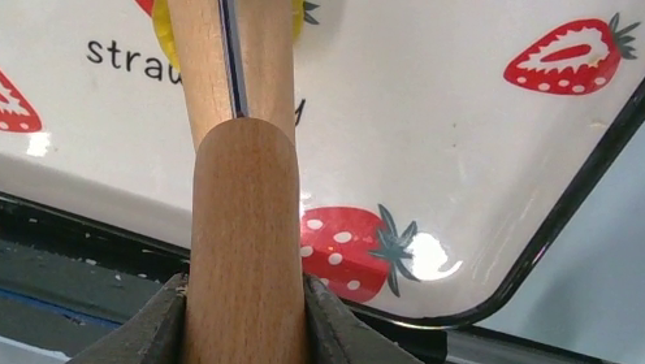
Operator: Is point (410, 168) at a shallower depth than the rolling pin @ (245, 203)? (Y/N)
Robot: N
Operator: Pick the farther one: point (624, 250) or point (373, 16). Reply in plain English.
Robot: Point (624, 250) is the farther one.
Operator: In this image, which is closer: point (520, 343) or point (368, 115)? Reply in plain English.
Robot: Looks like point (368, 115).
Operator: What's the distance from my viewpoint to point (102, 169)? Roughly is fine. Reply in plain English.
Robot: Close to 302 millimeters.
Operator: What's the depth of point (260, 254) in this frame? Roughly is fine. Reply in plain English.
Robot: Point (260, 254) sits about 119 millimeters away.
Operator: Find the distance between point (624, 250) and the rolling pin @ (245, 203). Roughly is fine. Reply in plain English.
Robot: I get 223 millimeters.
